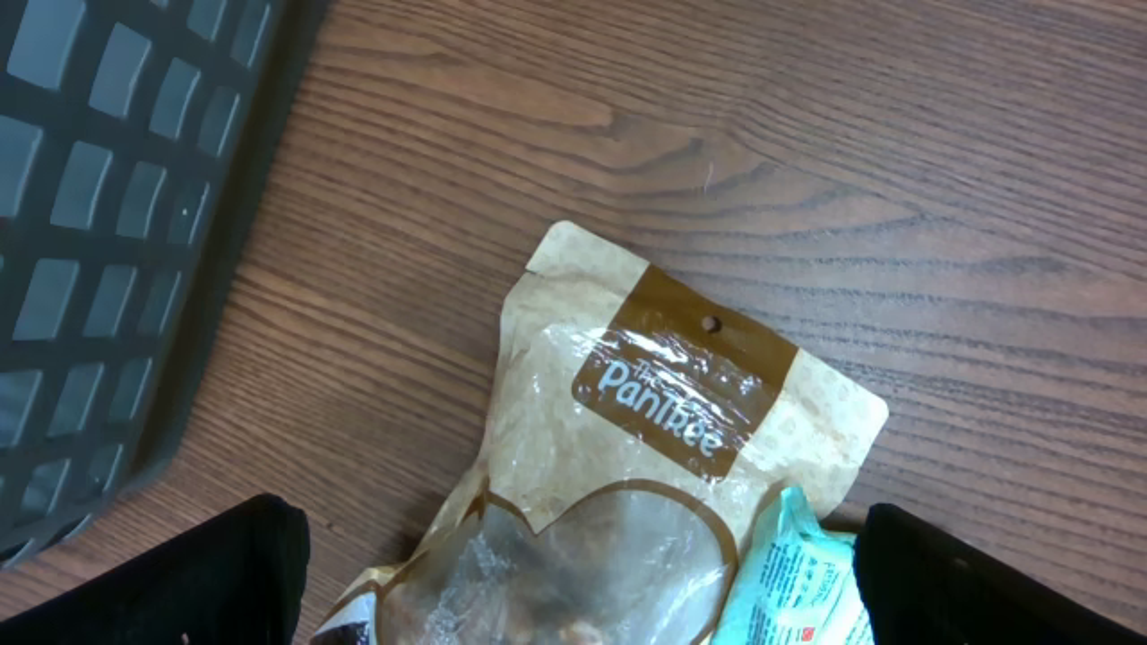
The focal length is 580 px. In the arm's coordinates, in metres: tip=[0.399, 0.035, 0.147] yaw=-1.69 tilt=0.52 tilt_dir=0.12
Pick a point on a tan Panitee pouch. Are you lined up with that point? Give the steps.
Tan Panitee pouch: pixel (667, 412)
Spot straight below the gripper: (617, 427)
Error right in the picture ≈ 0.020 m
Error up in the picture ≈ 0.005 m
Picture right, in the arm's axes = (cos(yaw), sin(yaw)) = (cos(-1.69), sin(-1.69)) = (-0.119, -0.993)
Picture up, in the arm's axes = (-sin(yaw), cos(yaw)) = (0.993, -0.119)
Move = error right × picture right + error up × picture up = 0.020 × (-0.119, -0.993) + 0.005 × (0.993, -0.119) = (0.003, -0.020) m
Goal = tip + move = (0.399, 0.035) + (0.003, -0.020) = (0.402, 0.015) m
Distance to move = √(0.003² + (-0.020)²) = 0.02022 m
Lined up (within 0.02 m)? 0.02022 ≥ 0.02, so no
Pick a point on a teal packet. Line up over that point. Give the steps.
Teal packet: pixel (794, 602)
Spot straight below the gripper: (617, 427)
Error right in the picture ≈ 0.064 m
Error up in the picture ≈ -0.060 m
Picture right, in the arm's axes = (cos(yaw), sin(yaw)) = (cos(-1.69), sin(-1.69)) = (-0.119, -0.993)
Picture up, in the arm's axes = (-sin(yaw), cos(yaw)) = (0.993, -0.119)
Move = error right × picture right + error up × picture up = 0.064 × (-0.119, -0.993) + (-0.060) × (0.993, -0.119) = (-0.067, -0.056) m
Goal = tip + move = (0.399, 0.035) + (-0.067, -0.056) = (0.332, -0.021) m
Distance to move = √((-0.067)² + (-0.056)²) = 0.087 m
Lined up before moving (within 0.02 m)? 0.087 ≥ 0.02, so no
